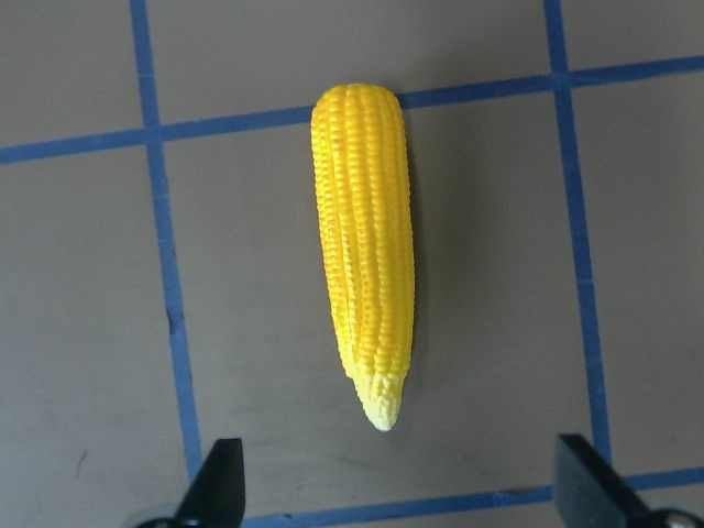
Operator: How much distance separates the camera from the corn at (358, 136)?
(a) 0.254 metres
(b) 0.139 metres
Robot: a
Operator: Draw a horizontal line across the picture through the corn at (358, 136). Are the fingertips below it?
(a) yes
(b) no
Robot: a
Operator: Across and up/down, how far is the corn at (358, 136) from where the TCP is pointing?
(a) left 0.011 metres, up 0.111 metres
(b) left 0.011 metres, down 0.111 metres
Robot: a
